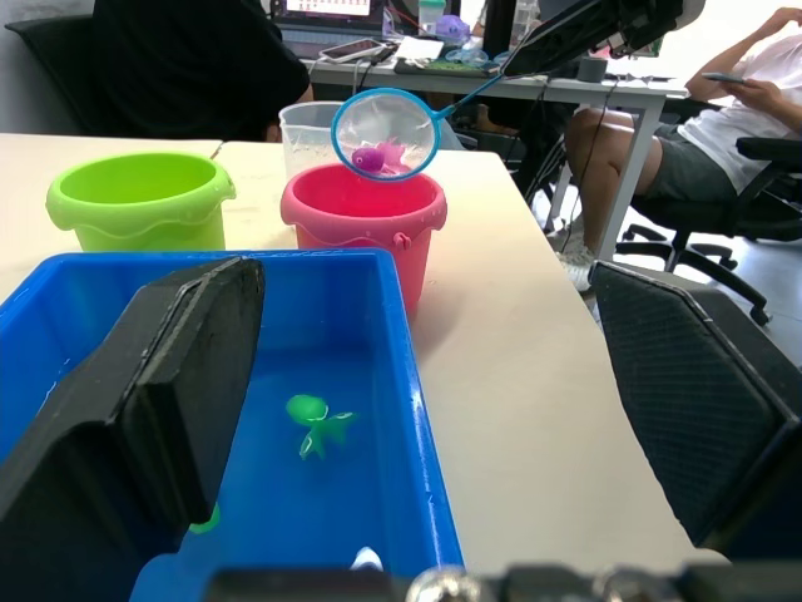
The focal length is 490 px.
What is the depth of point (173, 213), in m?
0.309
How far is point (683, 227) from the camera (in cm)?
139.0
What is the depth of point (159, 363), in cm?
5.8
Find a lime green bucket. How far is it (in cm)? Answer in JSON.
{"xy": [157, 212], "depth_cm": 30.5}
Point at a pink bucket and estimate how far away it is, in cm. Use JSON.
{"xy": [327, 218], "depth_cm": 29.9}
